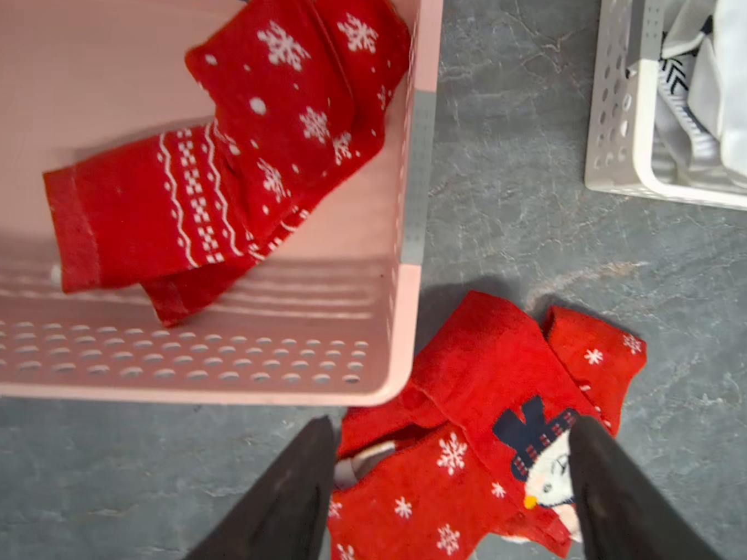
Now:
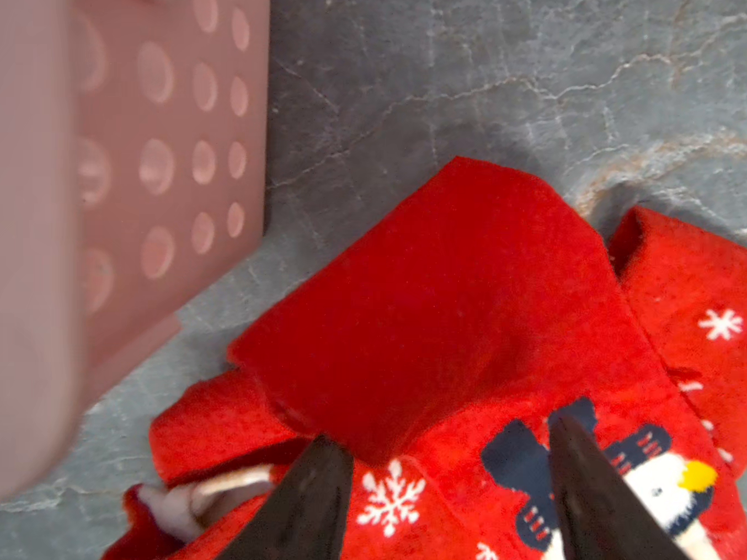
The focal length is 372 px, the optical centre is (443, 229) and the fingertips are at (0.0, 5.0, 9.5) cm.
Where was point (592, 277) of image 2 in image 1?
[533, 339]
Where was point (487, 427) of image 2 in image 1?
[495, 412]
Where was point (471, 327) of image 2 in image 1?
[483, 364]
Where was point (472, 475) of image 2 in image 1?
[489, 439]
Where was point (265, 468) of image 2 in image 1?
[391, 442]
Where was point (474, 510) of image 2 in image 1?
[491, 459]
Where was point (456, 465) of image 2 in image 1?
[481, 434]
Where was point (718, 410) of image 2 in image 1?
[600, 400]
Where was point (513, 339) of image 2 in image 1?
[502, 369]
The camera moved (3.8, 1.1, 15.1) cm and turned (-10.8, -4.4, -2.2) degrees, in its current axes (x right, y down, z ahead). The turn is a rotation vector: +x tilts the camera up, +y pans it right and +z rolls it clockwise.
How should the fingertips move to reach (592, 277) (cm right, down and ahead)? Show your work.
In image 1: (533, 339)
Lens distortion: small, but non-square pixels can throw off triangulation
Estimated depth ~ 10.1 cm
Right of the camera = (x - centre x) * depth / focal length = (592 - 443) * 10.1 / 372 = 4.0 cm
Down from the camera = (y - centre y) * depth / focal length = (277 - 229) * 10.1 / 372 = 1.3 cm
Offset = (right, down, depth) - fingertips = (4.0, 1.3, 10.1) - (0.0, 5.0, 9.5) = (4.0, -3.7, 0.6) cm
Is that point where the fingertips would close? no
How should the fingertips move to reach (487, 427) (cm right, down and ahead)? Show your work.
In image 1: (495, 412)
Lens distortion: small, but non-square pixels can throw off triangulation
Estimated depth ~ 11.5 cm
Right of the camera ~ 1.3 cm
Down from the camera ~ 5.7 cm
Offset = (right, down, depth) - fingertips = (1.3, 5.7, 11.5) - (0.0, 5.0, 9.5) = (1.3, 0.7, 2.0) cm
Is that point where the fingertips would close? maybe
